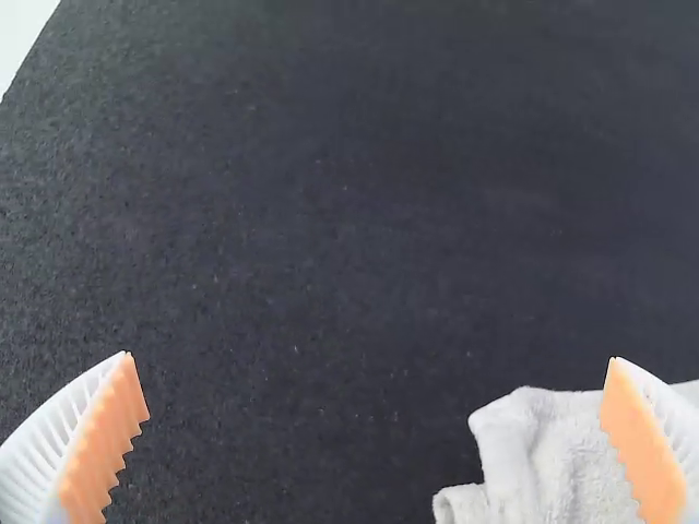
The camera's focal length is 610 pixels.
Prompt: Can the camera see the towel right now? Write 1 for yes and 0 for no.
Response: 1

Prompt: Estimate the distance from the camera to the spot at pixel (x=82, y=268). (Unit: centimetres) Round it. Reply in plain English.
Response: The scene depth at the spot at pixel (x=82, y=268) is 25 cm.

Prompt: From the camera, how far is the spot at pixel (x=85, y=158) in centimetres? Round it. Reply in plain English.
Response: Seen from the camera, the spot at pixel (x=85, y=158) lies at a depth of 28 cm.

